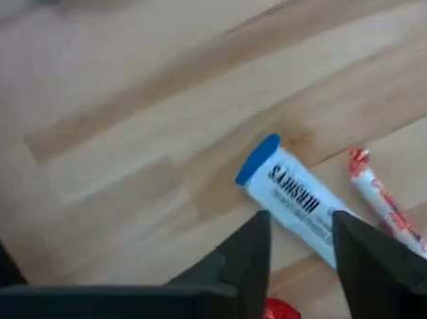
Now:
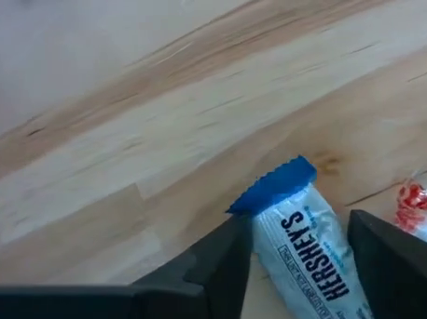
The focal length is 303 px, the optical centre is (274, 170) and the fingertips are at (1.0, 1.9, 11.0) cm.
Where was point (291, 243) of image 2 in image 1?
[277, 185]
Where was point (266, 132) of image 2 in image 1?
[259, 116]
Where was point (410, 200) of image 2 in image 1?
[356, 157]
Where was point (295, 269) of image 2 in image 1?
[284, 200]
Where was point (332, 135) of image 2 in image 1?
[304, 117]
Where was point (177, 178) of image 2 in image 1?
[199, 149]
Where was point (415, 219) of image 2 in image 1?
[359, 169]
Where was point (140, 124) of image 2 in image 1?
[168, 112]
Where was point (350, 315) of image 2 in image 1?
[324, 217]
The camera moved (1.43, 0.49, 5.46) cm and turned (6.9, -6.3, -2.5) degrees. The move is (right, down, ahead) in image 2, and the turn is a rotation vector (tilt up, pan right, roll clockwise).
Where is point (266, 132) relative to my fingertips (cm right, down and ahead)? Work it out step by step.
Match in image 1: (259, 116)
Lens distortion: small
Corrected for the turn = (259, 116) rotated by (-6.9, 6.3, 2.5) degrees = (294, 153)
Parallax in x = 294 - 266 = 28 px
Pixels from centre = 294 - 274 = 20 px
Depth = (focal length × move right - pixels from centre × move ahead) / parallax = (303 × 1.43 - 20 × 5.46) / 28 = (433.29 - 109.2) / 28 = 324.09 / 28 = 11.6 cm
Right of the camera = (x - centre x) × depth / focal length = (266 - 274) × 11.6 / 303 = -0.3 cm
Down from the camera = (y - centre y) × depth / focal length = (132 - 170) × 11.6 / 303 = -1.5 cm
From the fingertips = (right, down, depth) - fingertips = (-0.3, -1.5, 11.6) - (1.0, 1.9, 11.0) = (-1.3, -3.4, 0.6) cm
Is that point where the fingertips would close? no
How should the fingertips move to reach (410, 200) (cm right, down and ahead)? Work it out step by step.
Match in image 1: (356, 157)
Lens distortion: small, but the point shifts too little to triangulate reliably
Depth by eye ≈ 10.0 cm
Right of the camera = (x - centre x) × depth / focal length = (410 - 274) × 10.0 / 303 = 4.5 cm
Down from the camera = (y - centre y) × depth / focal length = (200 - 170) × 10.0 / 303 = 1.0 cm
From the fingertips = (right, down, depth) - fingertips = (4.5, 1.0, 10.0) - (1.0, 1.9, 11.0) = (3.5, -0.9, -1.0) cm
Is that point where the fingertips would close? maybe
